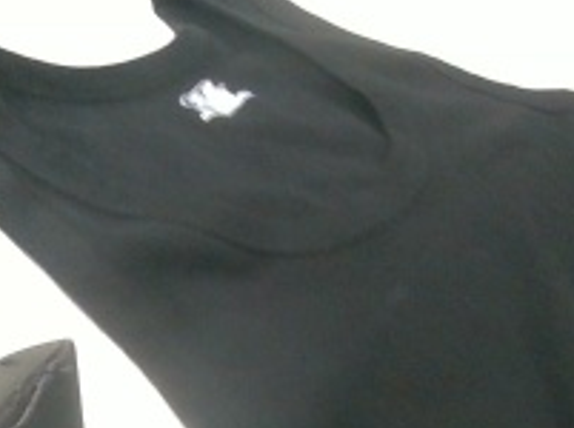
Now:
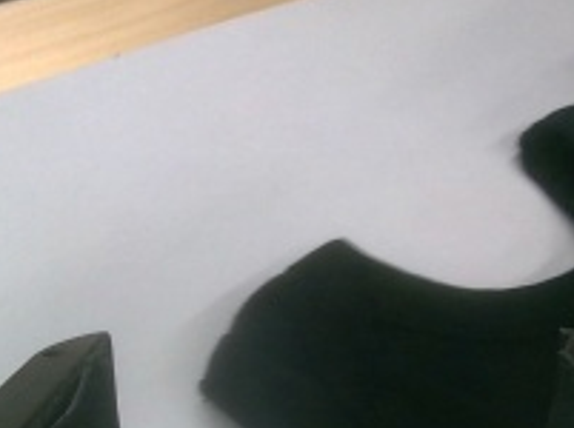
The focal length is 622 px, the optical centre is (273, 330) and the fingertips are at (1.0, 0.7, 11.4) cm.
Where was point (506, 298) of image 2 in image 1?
[105, 69]
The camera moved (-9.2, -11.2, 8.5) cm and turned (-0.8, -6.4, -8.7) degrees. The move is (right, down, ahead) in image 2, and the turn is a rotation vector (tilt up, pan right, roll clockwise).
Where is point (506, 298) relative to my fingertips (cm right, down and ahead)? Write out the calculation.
Same point in image 1: (105, 69)
Lens distortion: small
Without the rotation = (105, 69) rotated by (0.8, 6.4, 8.7) degrees = (218, 47)
Parallax in x = 218 - 506 = -288 px
Pixels from centre = 218 - 273 = -55 px
Depth = (focal length · move right - pixels from centre · move ahead) / parallax = (622 · (-9.2) - (-55) · 8.5) / (-288) = (-5722.4 - (-467.5)) / (-288) = -5254.9 / (-288) = 18.2 cm
Right of the camera = (x - centre x) · depth / focal length = (506 - 273) · 18.2 / 622 = 6.8 cm
Down from the camera = (y - centre y) · depth / focal length = (298 - 330) · 18.2 / 622 = -0.9 cm
From the fingertips = (right, down, depth) - fingertips = (6.8, -0.9, 18.2) - (1.0, 0.7, 11.4) = (5.8, -1.6, 6.8) cm
Would the fingertips close on that exact spot? no
